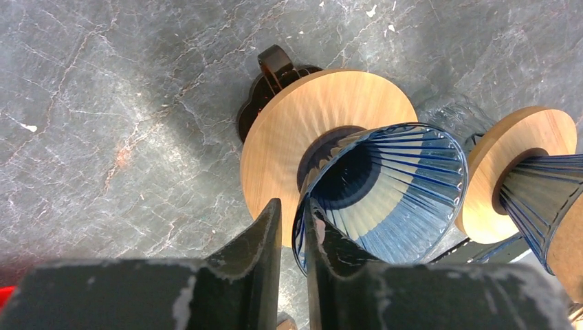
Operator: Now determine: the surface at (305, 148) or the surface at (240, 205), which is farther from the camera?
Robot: The surface at (240, 205).
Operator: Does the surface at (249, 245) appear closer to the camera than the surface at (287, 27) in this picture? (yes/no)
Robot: Yes.
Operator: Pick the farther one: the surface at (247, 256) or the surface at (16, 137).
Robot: The surface at (16, 137).
